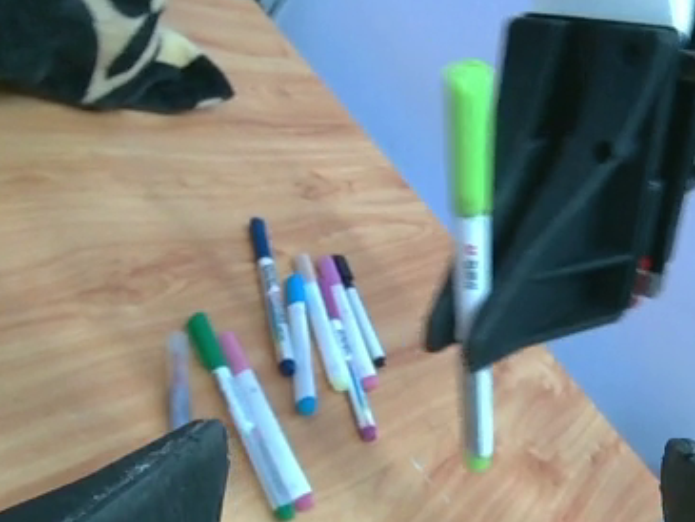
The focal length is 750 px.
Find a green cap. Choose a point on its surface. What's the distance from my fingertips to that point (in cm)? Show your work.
Where the fingertips would meet: at (440, 446), depth ≈ 14.9 cm
Green cap: at (467, 79), depth ≈ 19.5 cm
Forward = object depth − fingertip depth = 19.5 − 14.9 = 4.6 cm
Right of the fingertips ≈ 0.7 cm
Down from the fingertips ≈ -9.0 cm
Distance = √(forward² + right² + down²) = √(4.6² + 0.7² + (-9.0)²) = 10.1 cm
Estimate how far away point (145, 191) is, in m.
0.51
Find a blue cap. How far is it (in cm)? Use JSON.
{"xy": [256, 223], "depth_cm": 55.2}
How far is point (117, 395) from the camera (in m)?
0.39
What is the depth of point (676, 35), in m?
0.24
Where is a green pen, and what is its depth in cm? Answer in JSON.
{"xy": [200, 332], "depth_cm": 44.6}
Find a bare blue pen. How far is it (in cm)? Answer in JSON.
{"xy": [273, 298], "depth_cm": 51.3}
